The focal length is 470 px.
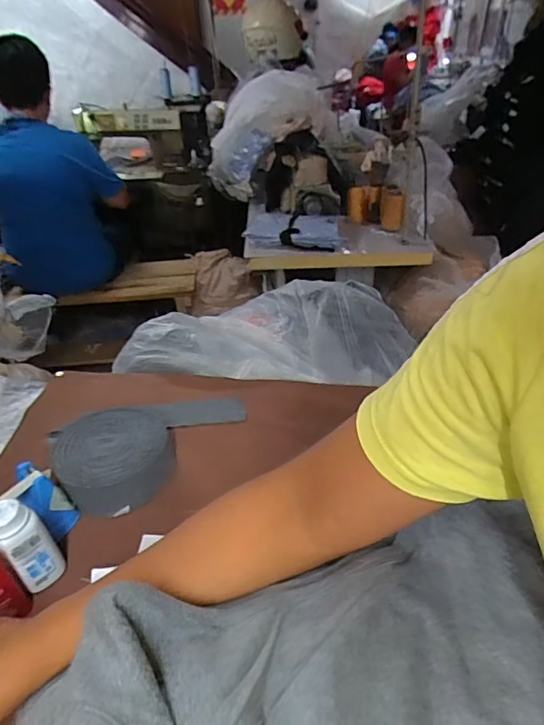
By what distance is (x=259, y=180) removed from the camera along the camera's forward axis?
178.1cm

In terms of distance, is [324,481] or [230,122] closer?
[324,481]

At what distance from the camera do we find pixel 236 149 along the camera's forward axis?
1715 millimetres

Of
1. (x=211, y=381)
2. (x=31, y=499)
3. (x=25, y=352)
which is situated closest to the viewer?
(x=31, y=499)

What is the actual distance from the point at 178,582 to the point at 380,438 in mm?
179

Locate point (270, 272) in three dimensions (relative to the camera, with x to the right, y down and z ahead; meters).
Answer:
(-0.004, -0.272, 1.463)

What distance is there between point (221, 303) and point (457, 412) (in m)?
1.740

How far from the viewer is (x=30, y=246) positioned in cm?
181.0

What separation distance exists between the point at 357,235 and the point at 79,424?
111.7cm

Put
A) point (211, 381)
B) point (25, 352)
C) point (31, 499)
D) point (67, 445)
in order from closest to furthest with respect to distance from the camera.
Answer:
1. point (31, 499)
2. point (67, 445)
3. point (211, 381)
4. point (25, 352)

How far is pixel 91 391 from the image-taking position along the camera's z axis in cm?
70.0

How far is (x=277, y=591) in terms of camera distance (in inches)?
13.32

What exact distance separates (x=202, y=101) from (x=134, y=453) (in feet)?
6.462

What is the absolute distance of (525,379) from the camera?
22.4 cm

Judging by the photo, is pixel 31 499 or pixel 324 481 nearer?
pixel 324 481

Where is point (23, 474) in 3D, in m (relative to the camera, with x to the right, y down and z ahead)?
(-0.257, 0.117, 0.486)

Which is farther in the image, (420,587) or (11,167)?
(11,167)

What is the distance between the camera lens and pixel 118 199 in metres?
1.783

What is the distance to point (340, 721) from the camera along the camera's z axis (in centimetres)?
25.1

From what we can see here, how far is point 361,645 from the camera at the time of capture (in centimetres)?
29.0

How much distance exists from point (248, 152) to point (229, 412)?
1.339 metres

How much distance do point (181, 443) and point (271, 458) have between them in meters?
0.118

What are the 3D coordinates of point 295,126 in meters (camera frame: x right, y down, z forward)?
(0.082, -0.827, 1.722)
